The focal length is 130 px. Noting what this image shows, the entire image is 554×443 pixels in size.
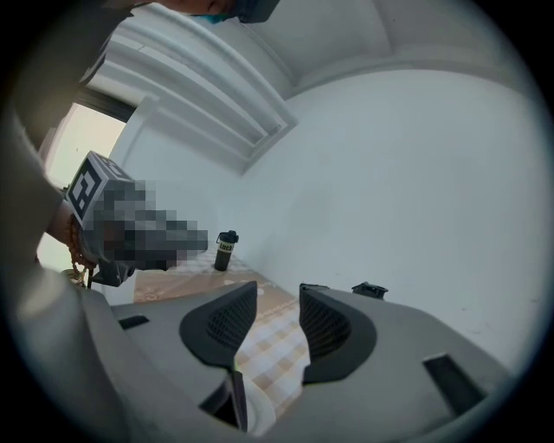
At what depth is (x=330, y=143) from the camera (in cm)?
68.3

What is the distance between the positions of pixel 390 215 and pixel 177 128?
1.448 metres

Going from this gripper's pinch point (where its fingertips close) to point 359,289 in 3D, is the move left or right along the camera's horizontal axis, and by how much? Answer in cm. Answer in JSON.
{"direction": "right", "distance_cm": 23.1}

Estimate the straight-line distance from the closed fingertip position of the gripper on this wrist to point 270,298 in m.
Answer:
0.493

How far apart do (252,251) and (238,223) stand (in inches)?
11.78

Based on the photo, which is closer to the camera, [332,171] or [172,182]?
[332,171]

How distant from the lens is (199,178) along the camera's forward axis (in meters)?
0.964

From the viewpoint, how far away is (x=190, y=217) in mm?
950

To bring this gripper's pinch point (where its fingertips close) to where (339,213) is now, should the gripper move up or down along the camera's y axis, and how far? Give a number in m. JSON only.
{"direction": "up", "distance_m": 0.086}

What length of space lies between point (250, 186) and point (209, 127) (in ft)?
2.152

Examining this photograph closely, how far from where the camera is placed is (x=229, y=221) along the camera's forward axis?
3.749 ft

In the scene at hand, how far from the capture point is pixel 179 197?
874mm

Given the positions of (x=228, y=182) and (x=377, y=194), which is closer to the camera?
(x=377, y=194)

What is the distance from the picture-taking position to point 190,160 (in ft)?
2.894

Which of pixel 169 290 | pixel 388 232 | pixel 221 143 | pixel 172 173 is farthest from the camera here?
pixel 221 143

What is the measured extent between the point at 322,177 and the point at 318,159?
0.136 meters

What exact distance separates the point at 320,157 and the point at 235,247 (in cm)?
88.1

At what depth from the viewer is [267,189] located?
91.9 cm

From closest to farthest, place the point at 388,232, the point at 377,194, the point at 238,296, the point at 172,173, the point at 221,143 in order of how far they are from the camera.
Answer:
the point at 238,296 < the point at 388,232 < the point at 377,194 < the point at 172,173 < the point at 221,143

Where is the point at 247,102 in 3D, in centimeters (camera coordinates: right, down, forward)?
(-24.0, -92.0, 80.3)

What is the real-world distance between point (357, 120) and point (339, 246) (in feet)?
2.402

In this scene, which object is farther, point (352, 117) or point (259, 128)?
point (259, 128)

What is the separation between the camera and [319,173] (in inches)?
26.89

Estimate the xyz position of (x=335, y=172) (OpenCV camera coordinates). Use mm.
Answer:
(298, -248, 625)

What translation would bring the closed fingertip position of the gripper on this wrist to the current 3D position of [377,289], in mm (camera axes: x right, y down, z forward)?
(268, 128, 163)

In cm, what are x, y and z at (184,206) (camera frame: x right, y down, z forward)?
(-73.9, -11.2, 91.1)

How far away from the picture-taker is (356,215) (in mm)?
517
